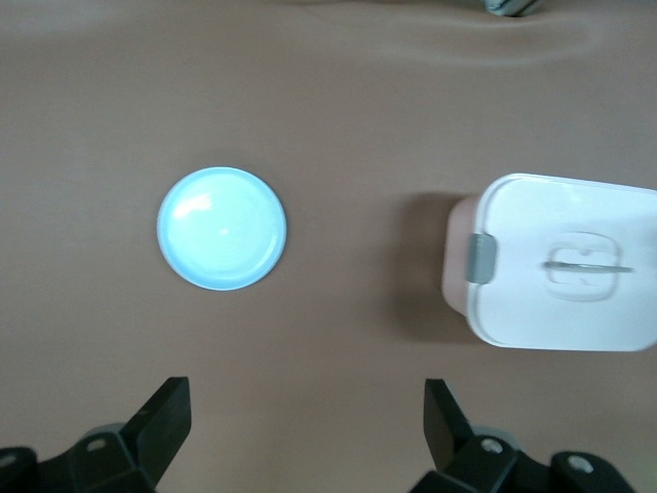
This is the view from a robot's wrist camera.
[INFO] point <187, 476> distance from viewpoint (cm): 63
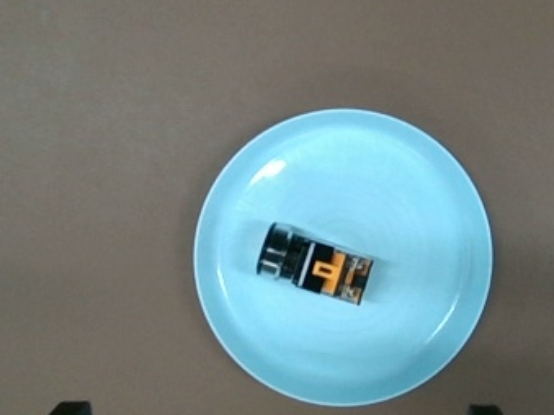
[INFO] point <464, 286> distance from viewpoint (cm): 39
